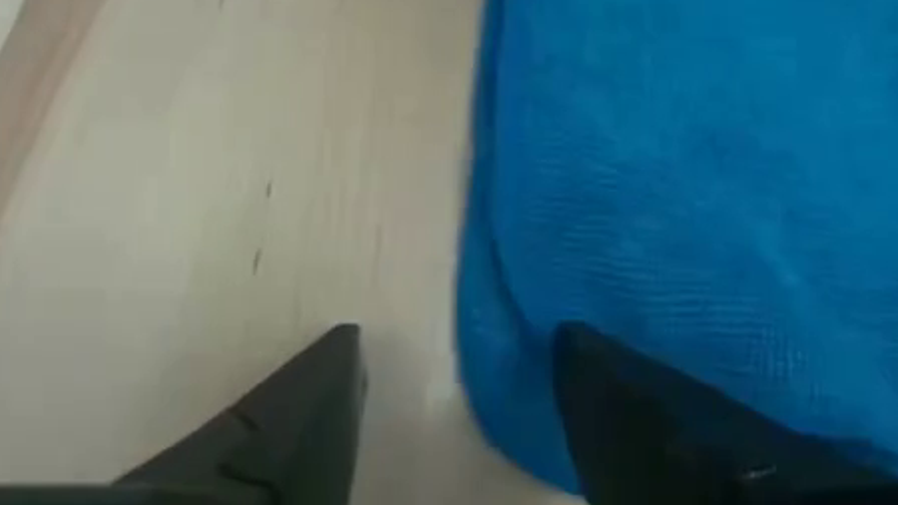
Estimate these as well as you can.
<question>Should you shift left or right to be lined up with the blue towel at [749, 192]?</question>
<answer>right</answer>
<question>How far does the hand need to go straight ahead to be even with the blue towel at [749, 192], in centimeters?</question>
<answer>2.1 cm</answer>
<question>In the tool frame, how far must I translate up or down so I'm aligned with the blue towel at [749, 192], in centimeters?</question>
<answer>up 2.0 cm</answer>
